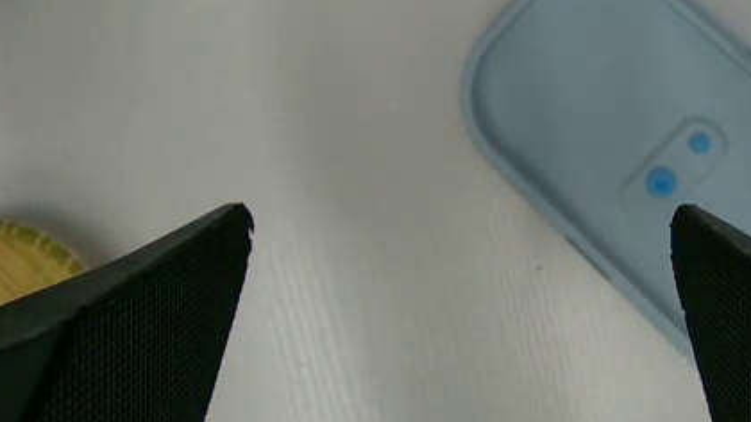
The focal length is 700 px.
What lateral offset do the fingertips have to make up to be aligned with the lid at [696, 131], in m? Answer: Right by 0.091 meters
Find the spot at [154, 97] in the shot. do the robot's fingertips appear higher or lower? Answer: Lower
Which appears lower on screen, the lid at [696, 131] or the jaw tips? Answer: The jaw tips
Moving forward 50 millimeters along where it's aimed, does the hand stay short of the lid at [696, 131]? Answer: Yep
